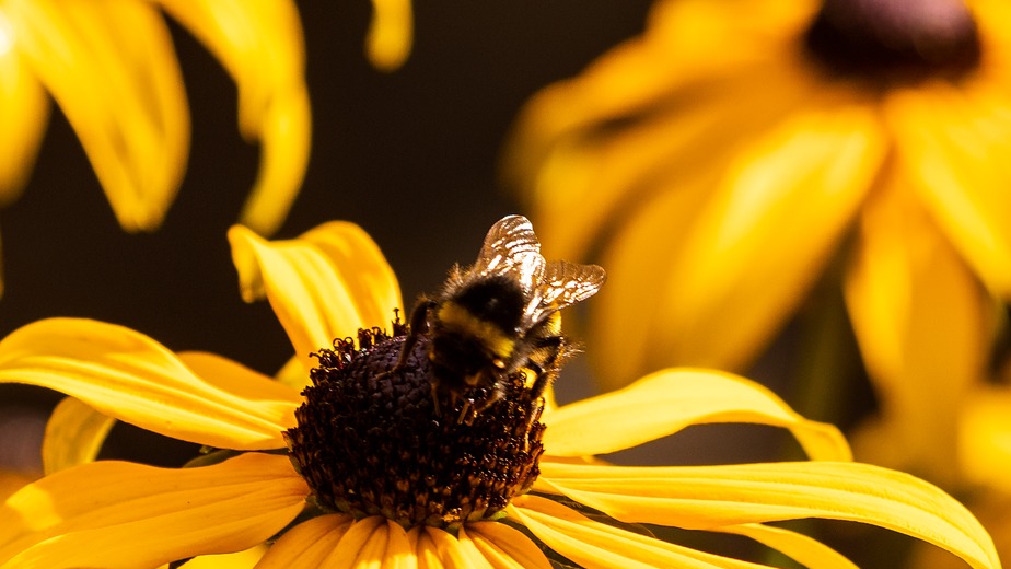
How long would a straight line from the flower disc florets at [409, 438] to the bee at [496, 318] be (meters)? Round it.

0.01 m.

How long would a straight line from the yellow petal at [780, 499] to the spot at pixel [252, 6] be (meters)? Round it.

0.06 m.

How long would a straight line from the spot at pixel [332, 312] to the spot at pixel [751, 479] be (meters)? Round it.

0.03 m.

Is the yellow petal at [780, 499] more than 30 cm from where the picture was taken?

No.

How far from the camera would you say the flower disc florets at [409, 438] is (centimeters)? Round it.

17 cm.

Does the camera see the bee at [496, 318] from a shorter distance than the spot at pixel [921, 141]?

Yes.

